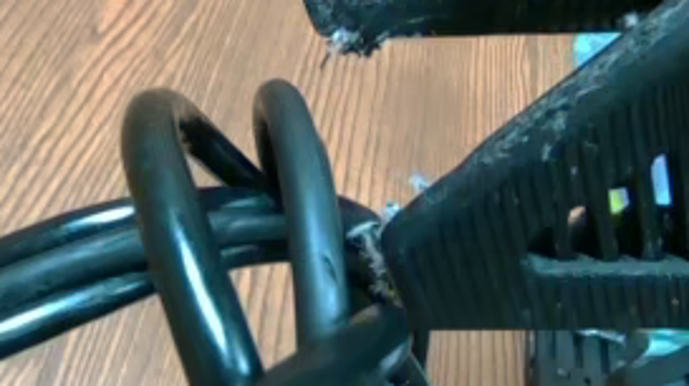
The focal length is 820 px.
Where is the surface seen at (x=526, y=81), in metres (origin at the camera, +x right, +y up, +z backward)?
(0.172, 0.105, -0.775)

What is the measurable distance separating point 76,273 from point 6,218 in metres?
0.465

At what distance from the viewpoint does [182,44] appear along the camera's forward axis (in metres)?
0.668

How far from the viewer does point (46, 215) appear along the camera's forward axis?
0.528m

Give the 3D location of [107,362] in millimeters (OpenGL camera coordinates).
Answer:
(-137, -97, -476)

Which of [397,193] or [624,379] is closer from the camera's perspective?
[624,379]

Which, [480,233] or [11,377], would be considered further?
[11,377]

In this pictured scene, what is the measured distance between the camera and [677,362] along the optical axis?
1.229 feet

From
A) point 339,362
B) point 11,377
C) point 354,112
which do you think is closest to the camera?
point 339,362

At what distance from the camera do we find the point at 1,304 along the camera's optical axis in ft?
0.288

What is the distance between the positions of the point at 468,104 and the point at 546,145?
0.651m

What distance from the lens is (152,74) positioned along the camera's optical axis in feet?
2.087

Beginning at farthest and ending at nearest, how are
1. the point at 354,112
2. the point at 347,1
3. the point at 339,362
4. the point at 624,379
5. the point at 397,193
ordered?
the point at 354,112 > the point at 397,193 > the point at 624,379 > the point at 347,1 > the point at 339,362

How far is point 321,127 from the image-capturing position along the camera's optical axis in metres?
0.653

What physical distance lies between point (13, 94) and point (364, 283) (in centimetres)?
54.8

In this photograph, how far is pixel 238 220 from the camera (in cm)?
9.3

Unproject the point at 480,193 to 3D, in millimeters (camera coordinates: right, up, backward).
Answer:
(15, 0, -90)

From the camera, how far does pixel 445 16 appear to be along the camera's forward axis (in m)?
0.169

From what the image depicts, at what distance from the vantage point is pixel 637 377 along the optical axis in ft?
1.235

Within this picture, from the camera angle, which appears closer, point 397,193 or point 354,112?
point 397,193

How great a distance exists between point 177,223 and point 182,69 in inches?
23.34

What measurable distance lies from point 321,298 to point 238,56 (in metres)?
0.614

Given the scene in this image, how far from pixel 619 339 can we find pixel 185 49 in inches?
15.66
